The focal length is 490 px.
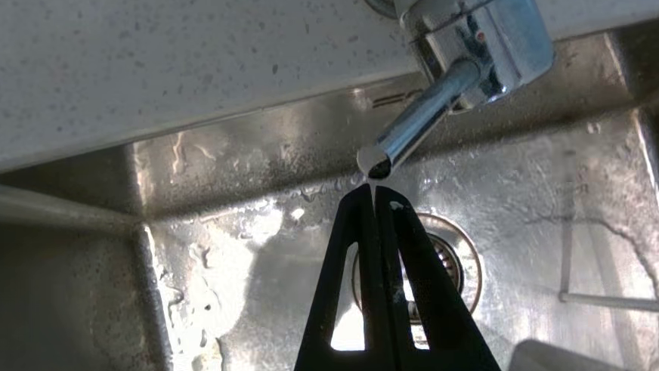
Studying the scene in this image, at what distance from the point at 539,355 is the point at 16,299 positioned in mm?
414

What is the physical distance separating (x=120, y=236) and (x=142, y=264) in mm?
41

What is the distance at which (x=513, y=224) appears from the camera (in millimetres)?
458

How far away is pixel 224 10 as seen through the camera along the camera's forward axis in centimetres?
24.3

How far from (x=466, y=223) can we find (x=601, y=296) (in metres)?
0.140

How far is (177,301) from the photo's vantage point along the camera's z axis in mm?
453

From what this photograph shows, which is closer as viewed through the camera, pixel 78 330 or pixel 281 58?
pixel 281 58

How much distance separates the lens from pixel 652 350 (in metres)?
0.438

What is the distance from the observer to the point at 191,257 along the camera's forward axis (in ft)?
1.508

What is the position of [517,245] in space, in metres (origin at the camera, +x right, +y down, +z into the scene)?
(0.174, 0.057, 0.455)

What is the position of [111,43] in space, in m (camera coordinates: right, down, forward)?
(-0.105, -0.068, 0.241)

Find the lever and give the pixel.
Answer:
(413,125)

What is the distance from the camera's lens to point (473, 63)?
0.540 feet

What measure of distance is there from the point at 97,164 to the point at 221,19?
10.2 centimetres

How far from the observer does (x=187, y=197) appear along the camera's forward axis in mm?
411

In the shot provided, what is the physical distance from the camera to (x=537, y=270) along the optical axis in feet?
1.480

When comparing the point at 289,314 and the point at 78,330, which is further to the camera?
the point at 289,314

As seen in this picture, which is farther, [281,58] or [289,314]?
[289,314]
